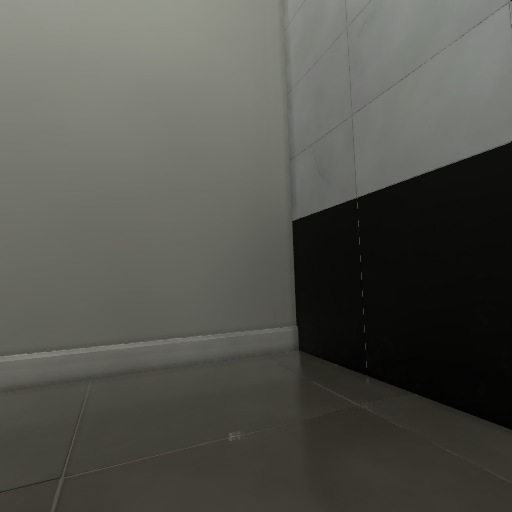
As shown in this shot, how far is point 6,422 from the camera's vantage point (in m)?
0.713

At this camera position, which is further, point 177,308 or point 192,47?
point 192,47

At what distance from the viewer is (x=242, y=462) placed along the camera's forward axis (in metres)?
0.528

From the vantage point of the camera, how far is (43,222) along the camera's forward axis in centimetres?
100.8

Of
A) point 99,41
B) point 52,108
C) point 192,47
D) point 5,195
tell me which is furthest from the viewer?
point 192,47

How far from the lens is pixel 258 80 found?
1362 millimetres

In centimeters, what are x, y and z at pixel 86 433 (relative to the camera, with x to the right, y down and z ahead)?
(-34.8, 36.4, 64.9)

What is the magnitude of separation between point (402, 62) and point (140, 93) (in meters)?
0.878

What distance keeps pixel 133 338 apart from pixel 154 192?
0.521 metres

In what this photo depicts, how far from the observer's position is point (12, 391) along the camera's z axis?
0.923 meters

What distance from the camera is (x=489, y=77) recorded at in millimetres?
639

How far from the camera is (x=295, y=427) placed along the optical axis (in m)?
0.644

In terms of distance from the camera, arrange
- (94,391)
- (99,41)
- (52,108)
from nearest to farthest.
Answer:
1. (94,391)
2. (52,108)
3. (99,41)

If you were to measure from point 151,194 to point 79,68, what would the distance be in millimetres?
482

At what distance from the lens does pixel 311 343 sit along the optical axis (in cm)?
123.4

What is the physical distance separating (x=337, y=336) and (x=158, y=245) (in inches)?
27.90

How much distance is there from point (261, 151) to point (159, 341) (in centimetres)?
85.8

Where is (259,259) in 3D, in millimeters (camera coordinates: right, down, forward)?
(14, 14, 1297)

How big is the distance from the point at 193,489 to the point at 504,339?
622 mm

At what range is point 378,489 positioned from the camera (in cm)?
45.0

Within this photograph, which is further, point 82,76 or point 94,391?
point 82,76

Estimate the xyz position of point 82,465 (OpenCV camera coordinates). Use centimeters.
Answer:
(-29.3, 35.4, 53.5)
